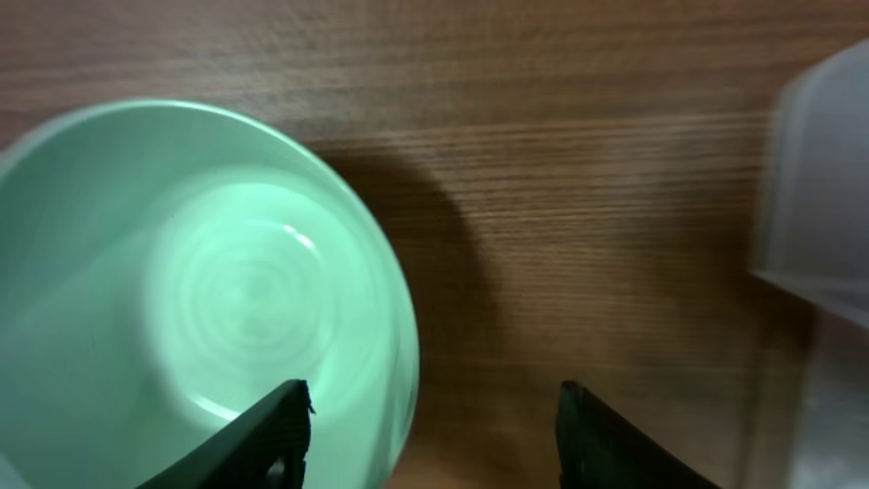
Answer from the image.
[request] Q: lateral offset of the mint green bowl seen at (204, 285) from the end effector's fingertips. (in cm)
[reply] 7.8 cm to the left
[request] What left/right and up/down correction puts the container seen at (814, 177) dead ahead of the jaws, in cm?
[reply] 11.6 cm to the right, then 3.2 cm up
[request] How far ahead along the tool axis is the mint green bowl seen at (204, 285) from the TCP, in cm?
[reply] ~5.7 cm
